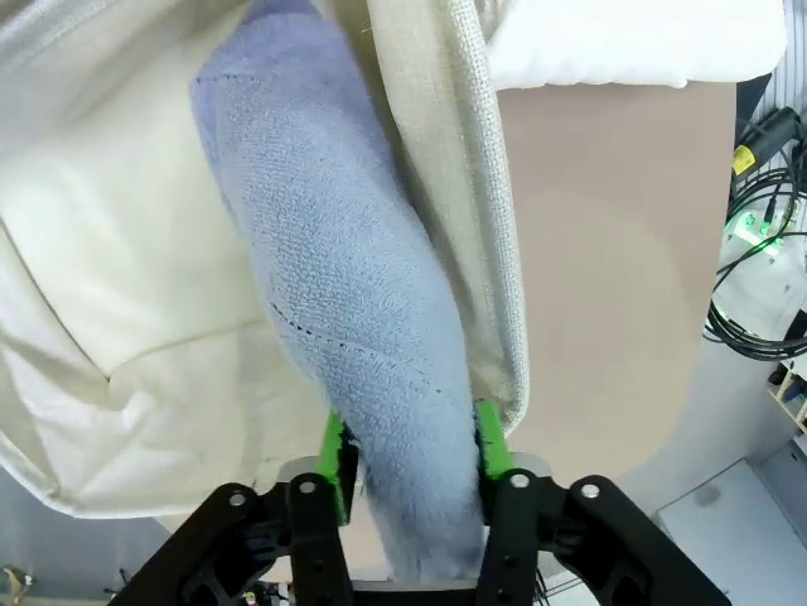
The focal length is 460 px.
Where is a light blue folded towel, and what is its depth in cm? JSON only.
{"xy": [339, 316], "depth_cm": 12.5}
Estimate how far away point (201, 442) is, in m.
0.230
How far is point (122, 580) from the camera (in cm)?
214.6
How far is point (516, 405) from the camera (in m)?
0.185
